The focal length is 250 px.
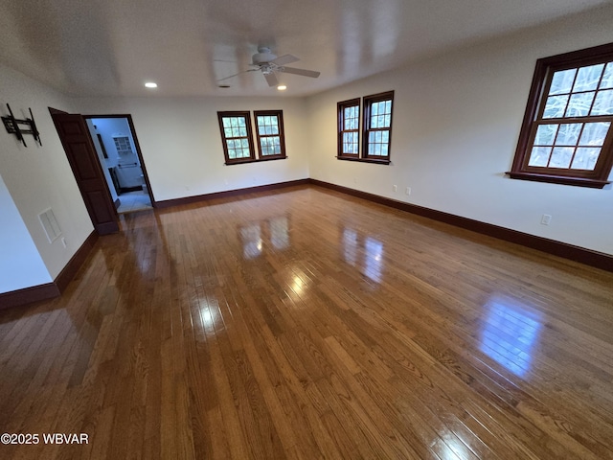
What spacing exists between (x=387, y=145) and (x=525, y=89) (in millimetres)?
2211

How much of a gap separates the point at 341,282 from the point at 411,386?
1184 mm

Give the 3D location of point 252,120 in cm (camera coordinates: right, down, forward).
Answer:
(-139, -282, 641)

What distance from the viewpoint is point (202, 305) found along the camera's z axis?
2.34 metres

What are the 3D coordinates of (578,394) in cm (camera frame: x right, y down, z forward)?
(155, 94, 142)

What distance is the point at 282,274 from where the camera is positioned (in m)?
2.79

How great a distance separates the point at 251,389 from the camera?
153 cm

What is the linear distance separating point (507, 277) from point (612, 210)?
3.97 ft

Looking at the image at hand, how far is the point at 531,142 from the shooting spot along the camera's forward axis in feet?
9.66

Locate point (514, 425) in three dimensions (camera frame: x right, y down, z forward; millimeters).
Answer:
(1075, 1006, 1285)

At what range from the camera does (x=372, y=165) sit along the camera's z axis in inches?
207

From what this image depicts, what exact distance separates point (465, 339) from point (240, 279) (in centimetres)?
211

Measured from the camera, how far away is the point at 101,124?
26.0 feet

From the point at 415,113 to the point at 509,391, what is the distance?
13.1ft

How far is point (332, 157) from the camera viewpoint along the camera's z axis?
20.9 ft

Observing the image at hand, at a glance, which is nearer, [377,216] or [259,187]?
[377,216]

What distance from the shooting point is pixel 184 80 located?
4.07 meters

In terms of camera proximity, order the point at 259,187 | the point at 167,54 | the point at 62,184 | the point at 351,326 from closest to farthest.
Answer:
the point at 351,326 → the point at 167,54 → the point at 62,184 → the point at 259,187

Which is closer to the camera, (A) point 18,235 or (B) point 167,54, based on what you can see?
(A) point 18,235

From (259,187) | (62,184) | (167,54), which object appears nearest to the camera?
(167,54)

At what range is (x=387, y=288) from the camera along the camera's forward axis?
243 cm

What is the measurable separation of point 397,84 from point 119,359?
16.8 ft

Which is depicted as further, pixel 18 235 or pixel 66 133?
pixel 66 133
